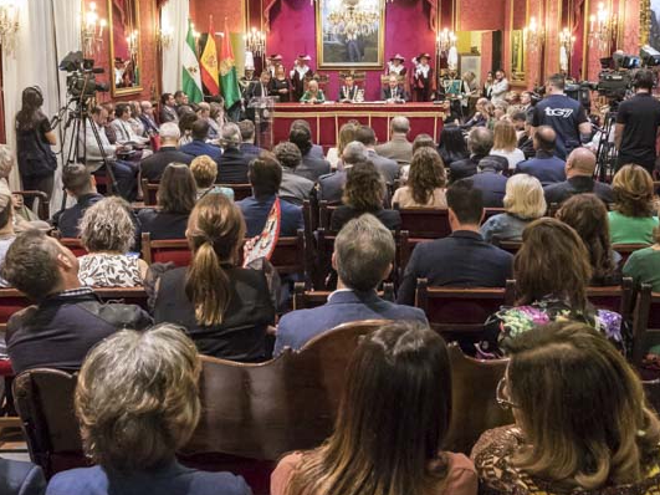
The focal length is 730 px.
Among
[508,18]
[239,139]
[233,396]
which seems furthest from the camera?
[508,18]

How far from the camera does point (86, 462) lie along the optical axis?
2.29 metres

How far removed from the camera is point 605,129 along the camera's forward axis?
686 centimetres

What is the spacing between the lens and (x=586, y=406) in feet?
4.32

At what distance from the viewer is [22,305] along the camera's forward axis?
295 cm

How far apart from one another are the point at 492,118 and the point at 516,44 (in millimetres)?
4895

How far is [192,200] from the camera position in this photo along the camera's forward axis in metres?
3.91

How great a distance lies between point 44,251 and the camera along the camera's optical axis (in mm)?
2399

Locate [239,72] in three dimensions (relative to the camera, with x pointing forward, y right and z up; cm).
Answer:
(1508, -191, 372)

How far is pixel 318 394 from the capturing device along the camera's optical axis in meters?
2.18

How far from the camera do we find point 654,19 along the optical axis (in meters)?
7.71

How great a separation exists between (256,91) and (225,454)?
1229 cm

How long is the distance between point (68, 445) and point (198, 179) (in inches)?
100

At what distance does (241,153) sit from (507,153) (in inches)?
86.0

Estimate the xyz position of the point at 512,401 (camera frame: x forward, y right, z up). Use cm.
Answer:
(141, 35, -28)

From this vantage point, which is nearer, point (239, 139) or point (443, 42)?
point (239, 139)

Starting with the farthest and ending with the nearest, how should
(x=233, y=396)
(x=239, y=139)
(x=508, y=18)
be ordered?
(x=508, y=18), (x=239, y=139), (x=233, y=396)

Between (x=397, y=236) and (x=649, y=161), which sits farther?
(x=649, y=161)

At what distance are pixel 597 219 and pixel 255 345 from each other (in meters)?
1.48

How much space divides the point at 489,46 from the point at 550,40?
12.2ft

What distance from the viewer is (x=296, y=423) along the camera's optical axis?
2.22 meters

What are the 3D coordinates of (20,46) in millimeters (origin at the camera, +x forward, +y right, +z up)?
(6991, -3019, 1977)

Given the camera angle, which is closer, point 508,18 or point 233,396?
point 233,396
